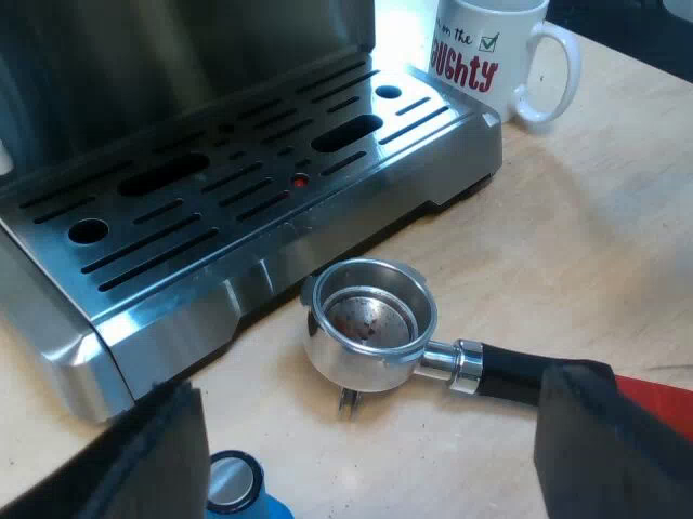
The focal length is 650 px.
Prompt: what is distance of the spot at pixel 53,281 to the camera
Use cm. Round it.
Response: 31

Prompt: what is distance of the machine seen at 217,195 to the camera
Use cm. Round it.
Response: 36

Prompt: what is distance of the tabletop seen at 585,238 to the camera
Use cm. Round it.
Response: 44

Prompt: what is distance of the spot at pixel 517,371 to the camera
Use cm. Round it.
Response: 32

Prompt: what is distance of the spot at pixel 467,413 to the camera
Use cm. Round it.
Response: 34

